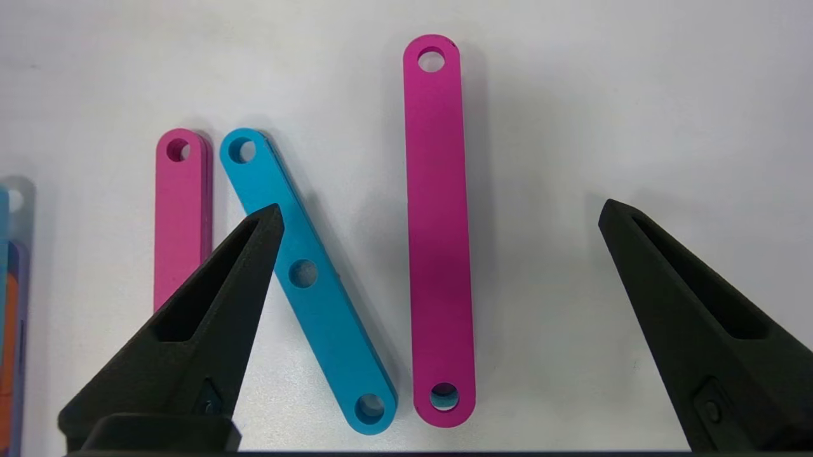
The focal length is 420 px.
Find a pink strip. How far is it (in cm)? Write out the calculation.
Location: (439, 253)
Endpoints: (432, 34), (445, 427)
Span in the image = √((445 − 432)² + (427 − 34)²) = 393 px
Physical span ≈ 13.2 cm
Distance from the camera = focal length × physical span ÷ span in the image = 420 × 13.2 ÷ 393 = 14.1 cm
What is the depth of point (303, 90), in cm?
16.0
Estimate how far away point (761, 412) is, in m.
0.067
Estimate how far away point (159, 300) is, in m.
0.147
